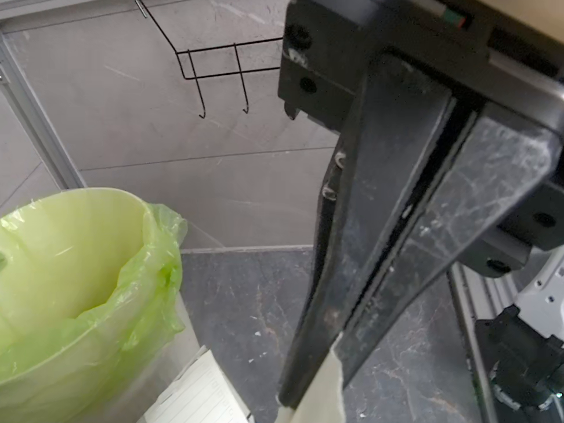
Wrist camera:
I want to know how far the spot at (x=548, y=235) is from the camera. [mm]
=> The spot at (x=548, y=235) appears at a camera distance of 121 mm.
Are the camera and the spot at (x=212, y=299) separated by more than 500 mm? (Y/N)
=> Y
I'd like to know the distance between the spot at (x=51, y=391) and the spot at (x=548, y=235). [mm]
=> The straight-line distance between the spot at (x=51, y=391) and the spot at (x=548, y=235) is 366 mm.
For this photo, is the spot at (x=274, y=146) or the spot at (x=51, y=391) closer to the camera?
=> Between the spot at (x=274, y=146) and the spot at (x=51, y=391), the lens is nearest to the spot at (x=51, y=391).
